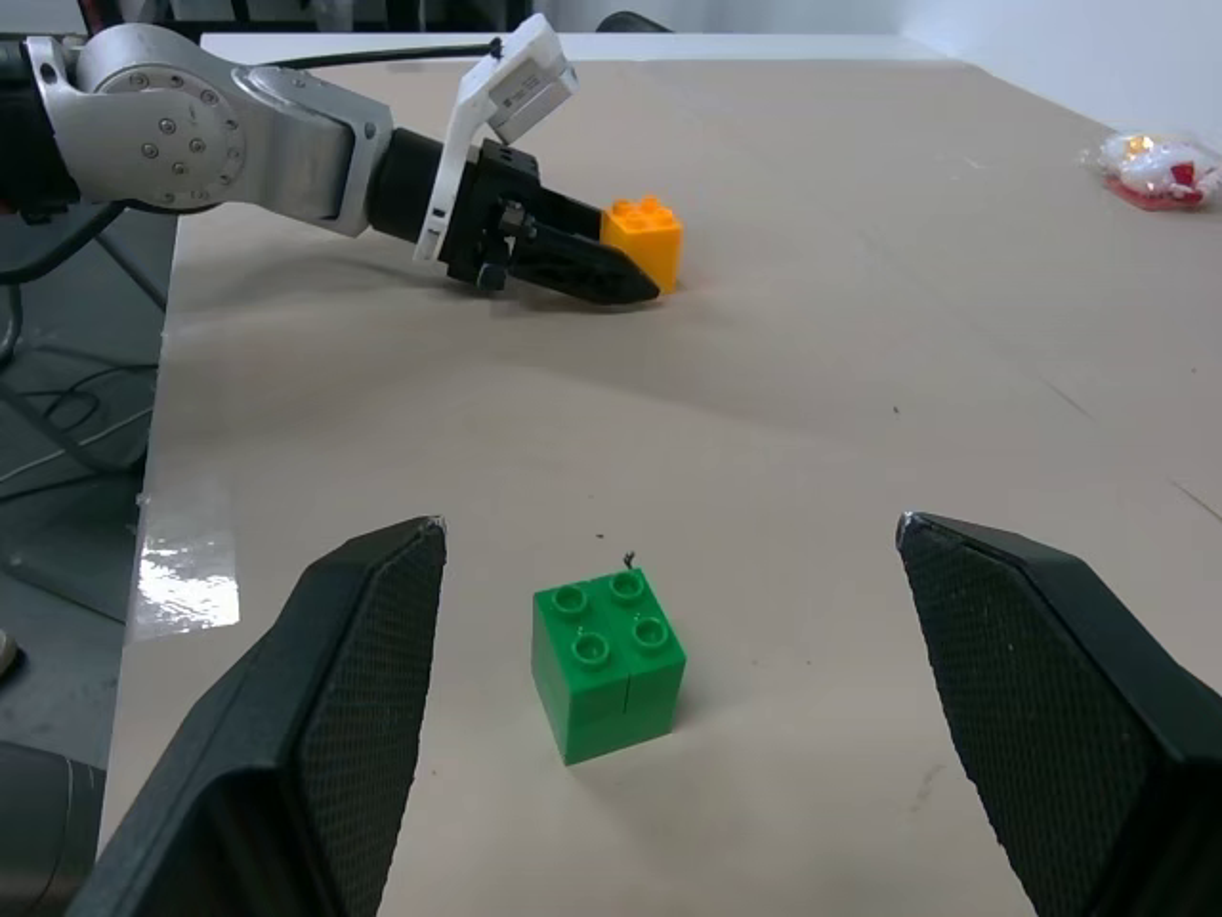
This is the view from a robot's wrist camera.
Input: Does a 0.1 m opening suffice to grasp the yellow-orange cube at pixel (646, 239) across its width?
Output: yes
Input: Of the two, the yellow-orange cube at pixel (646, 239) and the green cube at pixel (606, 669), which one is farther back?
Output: the yellow-orange cube
